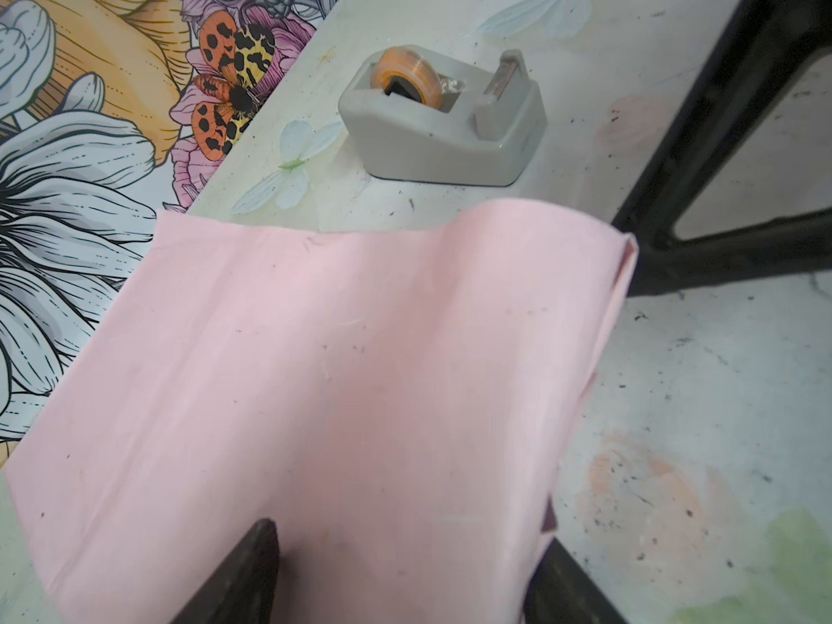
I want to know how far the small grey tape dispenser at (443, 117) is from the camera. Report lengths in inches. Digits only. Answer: 8.3
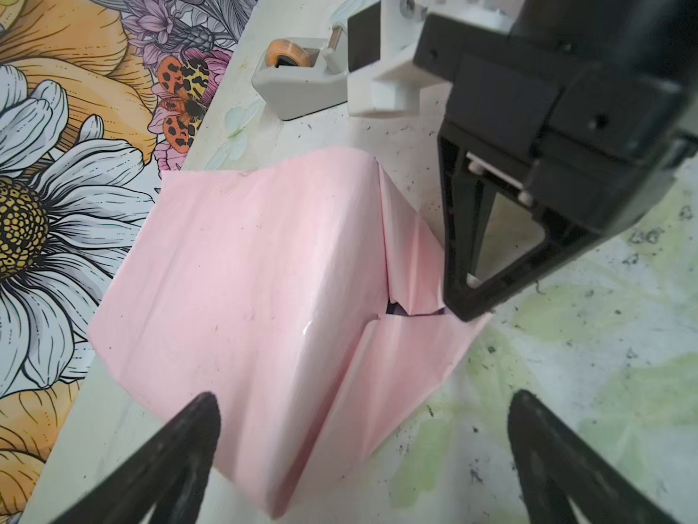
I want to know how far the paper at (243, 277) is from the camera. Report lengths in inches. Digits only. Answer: 6.0
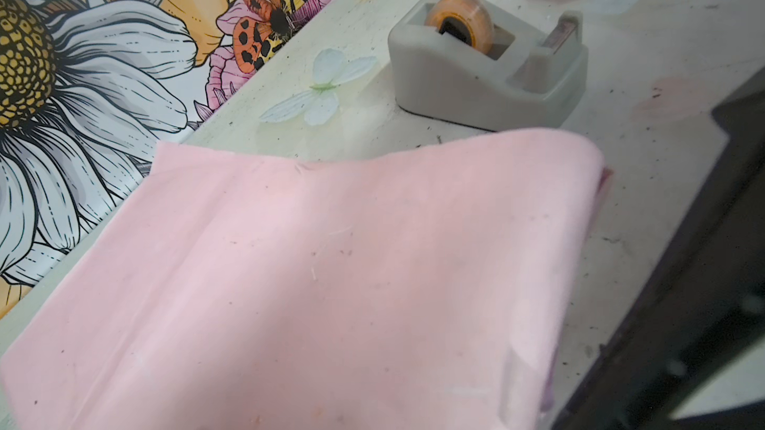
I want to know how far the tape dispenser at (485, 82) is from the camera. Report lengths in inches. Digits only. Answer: 8.1
